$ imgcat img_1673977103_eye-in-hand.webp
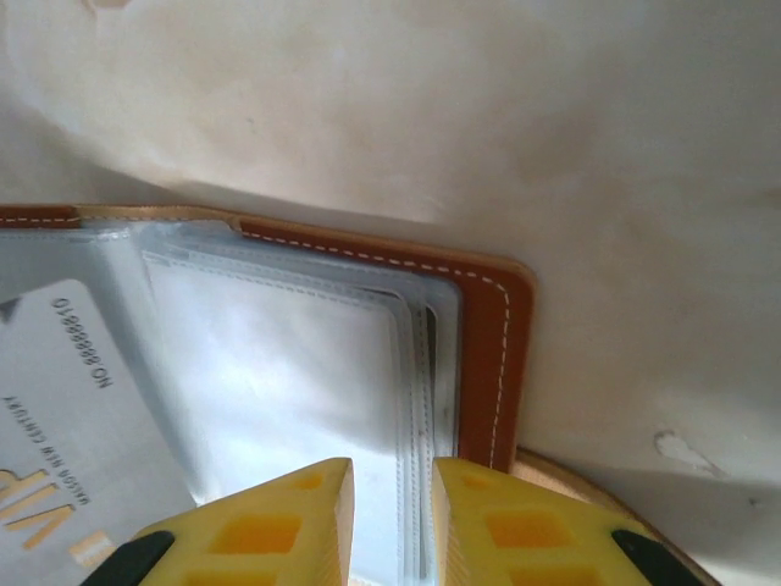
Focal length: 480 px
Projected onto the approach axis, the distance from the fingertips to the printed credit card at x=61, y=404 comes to 1.6 centimetres.
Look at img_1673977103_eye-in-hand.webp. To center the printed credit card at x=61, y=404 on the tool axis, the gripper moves 7.3 centimetres left and 0.6 centimetres up.
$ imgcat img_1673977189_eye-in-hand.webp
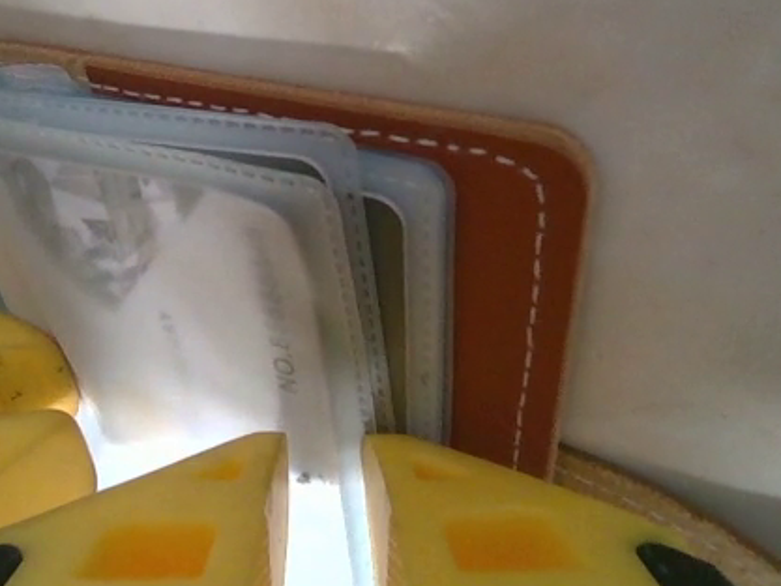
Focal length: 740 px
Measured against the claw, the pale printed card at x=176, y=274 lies left.
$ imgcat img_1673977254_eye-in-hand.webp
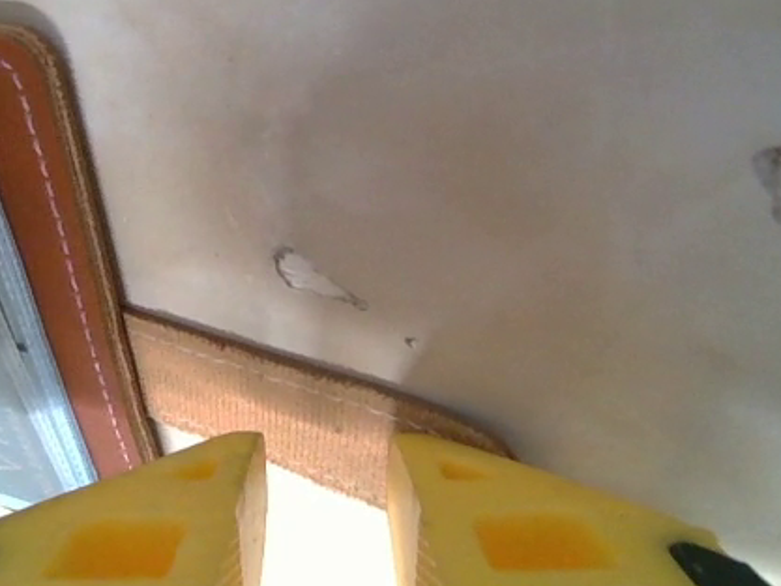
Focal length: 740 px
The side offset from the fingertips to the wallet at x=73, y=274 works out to 3.4 centimetres left.
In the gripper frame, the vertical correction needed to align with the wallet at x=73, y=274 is 2.0 centimetres up.
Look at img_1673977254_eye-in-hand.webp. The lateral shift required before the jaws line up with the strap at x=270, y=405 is 0.8 centimetres left.
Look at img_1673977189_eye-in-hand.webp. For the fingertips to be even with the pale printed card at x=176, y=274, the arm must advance 0.5 centimetres.
